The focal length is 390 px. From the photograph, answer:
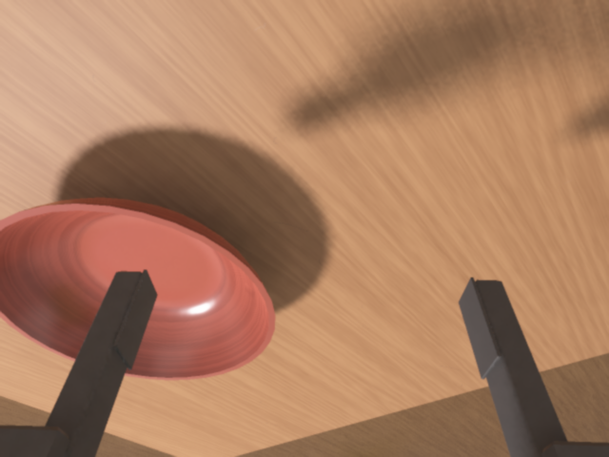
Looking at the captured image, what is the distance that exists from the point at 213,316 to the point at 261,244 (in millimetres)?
57

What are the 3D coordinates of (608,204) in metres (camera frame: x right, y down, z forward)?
(0.133, -0.011, 0.172)

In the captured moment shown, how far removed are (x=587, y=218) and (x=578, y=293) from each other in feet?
0.19

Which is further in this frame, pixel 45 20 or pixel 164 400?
pixel 164 400

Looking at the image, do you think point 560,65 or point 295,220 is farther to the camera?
point 295,220

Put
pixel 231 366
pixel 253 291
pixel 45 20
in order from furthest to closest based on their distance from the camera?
pixel 231 366 → pixel 253 291 → pixel 45 20

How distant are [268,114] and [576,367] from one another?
2448 mm

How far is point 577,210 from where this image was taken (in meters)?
0.17

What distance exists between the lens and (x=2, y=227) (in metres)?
0.14

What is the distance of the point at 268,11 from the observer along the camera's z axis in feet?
0.41

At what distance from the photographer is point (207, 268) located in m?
0.20

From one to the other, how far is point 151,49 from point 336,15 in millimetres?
62

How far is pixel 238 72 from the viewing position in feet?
0.45

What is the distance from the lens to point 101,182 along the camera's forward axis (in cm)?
17.1

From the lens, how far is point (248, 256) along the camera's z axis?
20.1 cm

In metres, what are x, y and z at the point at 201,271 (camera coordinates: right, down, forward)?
(-0.053, 0.022, 0.203)

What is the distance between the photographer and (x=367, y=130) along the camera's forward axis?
0.15m
